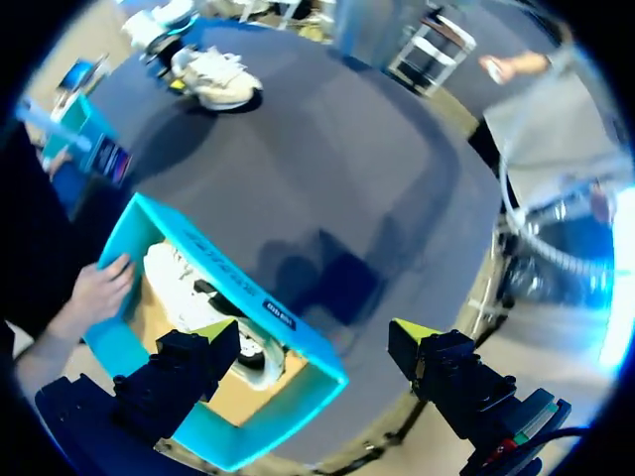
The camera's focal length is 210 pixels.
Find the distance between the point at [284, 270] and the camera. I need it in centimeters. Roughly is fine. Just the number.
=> 35
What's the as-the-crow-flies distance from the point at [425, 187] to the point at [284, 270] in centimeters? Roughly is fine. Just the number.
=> 35
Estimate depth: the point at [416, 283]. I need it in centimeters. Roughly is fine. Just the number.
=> 38
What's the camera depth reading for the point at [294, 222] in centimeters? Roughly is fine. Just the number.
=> 37
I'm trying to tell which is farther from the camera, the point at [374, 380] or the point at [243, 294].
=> point at [374, 380]
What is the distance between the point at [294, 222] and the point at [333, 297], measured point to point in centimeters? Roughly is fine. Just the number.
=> 15
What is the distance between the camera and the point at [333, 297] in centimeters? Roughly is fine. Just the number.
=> 36
